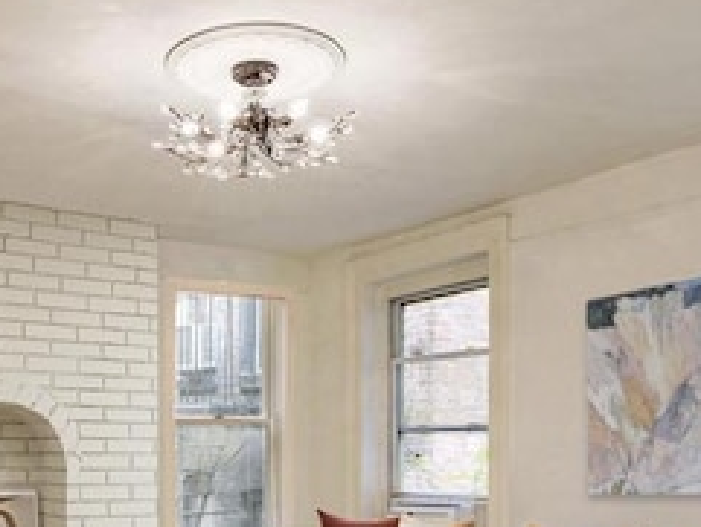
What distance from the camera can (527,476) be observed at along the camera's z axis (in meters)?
4.90

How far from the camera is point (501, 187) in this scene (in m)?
4.97

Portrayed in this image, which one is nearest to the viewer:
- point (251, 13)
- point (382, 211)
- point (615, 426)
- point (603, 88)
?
point (251, 13)

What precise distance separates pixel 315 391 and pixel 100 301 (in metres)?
1.61

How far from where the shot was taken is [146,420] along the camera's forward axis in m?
5.44

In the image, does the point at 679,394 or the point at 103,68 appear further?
the point at 679,394

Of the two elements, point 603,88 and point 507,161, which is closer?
point 603,88

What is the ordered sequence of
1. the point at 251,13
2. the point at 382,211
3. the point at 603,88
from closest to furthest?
the point at 251,13 → the point at 603,88 → the point at 382,211

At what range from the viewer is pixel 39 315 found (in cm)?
513

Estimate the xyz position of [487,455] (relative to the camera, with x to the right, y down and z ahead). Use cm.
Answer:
(70, 99, 530)

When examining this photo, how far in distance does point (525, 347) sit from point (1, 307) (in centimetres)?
257

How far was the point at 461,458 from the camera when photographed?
5.59 meters

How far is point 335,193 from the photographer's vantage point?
5000 mm

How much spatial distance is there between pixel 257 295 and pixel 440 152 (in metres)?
2.18

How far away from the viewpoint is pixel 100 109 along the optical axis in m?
3.69

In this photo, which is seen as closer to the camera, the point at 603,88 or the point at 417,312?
the point at 603,88

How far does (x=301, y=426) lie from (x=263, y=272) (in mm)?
972

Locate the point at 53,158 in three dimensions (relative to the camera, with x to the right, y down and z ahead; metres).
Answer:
(-1.25, -0.43, 4.33)

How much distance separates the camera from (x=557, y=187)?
194 inches

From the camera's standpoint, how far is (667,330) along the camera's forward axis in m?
4.35

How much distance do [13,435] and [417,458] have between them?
7.44 ft

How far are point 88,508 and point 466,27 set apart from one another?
10.7ft

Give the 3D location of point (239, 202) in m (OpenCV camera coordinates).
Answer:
(-0.56, -0.29, 5.16)
